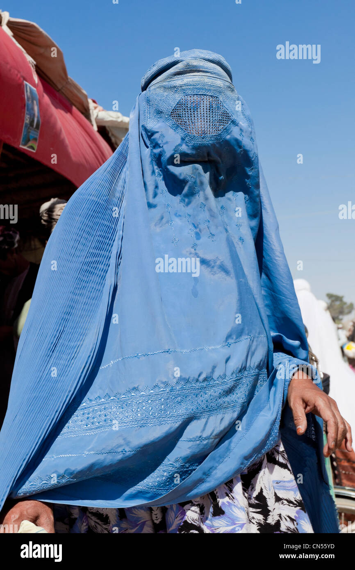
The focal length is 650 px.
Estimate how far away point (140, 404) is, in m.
1.364
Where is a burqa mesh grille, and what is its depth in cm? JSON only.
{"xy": [201, 115], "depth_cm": 157.1}
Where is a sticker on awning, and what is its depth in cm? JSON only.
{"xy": [30, 119], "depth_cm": 241.7}
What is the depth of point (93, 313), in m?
1.447
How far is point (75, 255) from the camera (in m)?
1.442
